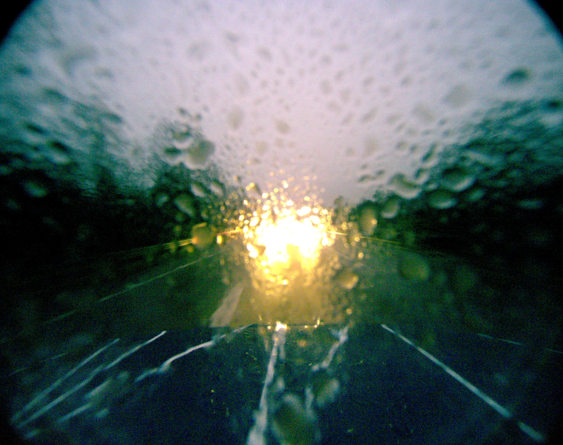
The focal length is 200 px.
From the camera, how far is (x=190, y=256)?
10.8 metres

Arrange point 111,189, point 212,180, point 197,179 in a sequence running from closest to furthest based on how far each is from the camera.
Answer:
point 111,189 < point 197,179 < point 212,180

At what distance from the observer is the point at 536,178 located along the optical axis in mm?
24321

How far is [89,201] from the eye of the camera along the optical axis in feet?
98.7

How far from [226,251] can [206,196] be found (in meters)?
60.0

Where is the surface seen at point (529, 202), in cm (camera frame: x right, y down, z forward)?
(4922, -448, 3940)

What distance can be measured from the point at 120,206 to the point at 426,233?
2716 centimetres

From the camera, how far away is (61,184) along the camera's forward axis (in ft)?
104

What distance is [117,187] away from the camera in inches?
843

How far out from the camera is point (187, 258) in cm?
989

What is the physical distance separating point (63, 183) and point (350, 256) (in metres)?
46.1

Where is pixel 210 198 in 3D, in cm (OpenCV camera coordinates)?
(-2436, -879, 6659)

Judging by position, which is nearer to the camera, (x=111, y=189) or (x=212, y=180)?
(x=111, y=189)

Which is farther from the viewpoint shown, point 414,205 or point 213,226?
point 213,226

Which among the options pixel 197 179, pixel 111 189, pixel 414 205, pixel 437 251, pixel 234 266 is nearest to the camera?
pixel 234 266

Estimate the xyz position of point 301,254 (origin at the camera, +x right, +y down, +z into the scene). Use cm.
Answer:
(97, 152, 1000)

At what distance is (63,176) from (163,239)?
99.7 feet

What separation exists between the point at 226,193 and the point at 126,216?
46.4 metres

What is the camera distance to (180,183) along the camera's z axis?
27.0 m

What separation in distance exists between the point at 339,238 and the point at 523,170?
27.3 meters

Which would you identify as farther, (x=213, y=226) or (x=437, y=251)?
(x=213, y=226)

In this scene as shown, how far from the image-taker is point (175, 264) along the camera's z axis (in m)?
8.69

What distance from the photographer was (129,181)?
2389 inches
